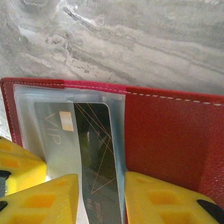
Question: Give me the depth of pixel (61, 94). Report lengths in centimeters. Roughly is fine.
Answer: 10 centimeters.

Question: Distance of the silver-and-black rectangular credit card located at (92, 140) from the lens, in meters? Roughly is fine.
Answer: 0.09 meters.

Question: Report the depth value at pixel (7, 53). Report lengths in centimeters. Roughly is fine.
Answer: 13 centimeters.

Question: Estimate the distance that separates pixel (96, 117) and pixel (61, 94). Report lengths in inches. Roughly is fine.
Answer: 1 inch.

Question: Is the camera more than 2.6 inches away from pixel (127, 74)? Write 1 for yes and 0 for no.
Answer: 1

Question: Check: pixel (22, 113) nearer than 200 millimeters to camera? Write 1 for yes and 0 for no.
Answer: 1

